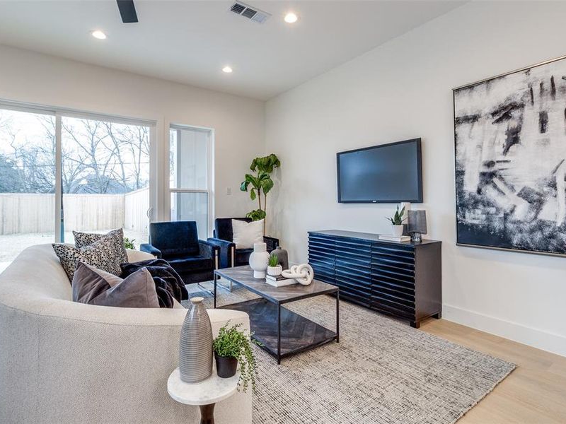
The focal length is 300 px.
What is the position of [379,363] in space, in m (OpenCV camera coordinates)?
(0.68, 1.07, 2.12)

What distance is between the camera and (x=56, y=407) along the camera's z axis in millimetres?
971

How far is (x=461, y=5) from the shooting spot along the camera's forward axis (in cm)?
277

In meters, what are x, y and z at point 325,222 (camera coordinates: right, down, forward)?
(0.61, 0.15, 4.30)

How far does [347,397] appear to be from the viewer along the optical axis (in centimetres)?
176

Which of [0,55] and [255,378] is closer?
[255,378]

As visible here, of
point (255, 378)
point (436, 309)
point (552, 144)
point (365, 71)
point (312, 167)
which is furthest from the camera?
point (312, 167)

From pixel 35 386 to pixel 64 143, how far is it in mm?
3835

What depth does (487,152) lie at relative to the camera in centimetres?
259

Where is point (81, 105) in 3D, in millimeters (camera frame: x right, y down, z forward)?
(-2614, -1383, 3838)

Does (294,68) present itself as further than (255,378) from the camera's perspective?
Yes

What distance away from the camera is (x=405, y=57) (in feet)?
10.7

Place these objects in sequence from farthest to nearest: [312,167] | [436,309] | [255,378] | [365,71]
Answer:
[312,167], [365,71], [436,309], [255,378]

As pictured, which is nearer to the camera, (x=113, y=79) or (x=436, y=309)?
(x=436, y=309)

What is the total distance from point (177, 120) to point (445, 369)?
4477 millimetres

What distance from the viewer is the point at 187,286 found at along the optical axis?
13.3ft

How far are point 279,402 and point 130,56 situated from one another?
4.07m

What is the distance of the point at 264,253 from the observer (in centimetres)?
269

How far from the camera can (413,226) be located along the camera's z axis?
297 cm

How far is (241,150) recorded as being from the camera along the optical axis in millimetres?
5238

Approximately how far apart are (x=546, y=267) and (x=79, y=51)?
5223 millimetres

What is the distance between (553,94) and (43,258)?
3.73m

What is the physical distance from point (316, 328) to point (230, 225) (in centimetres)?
241
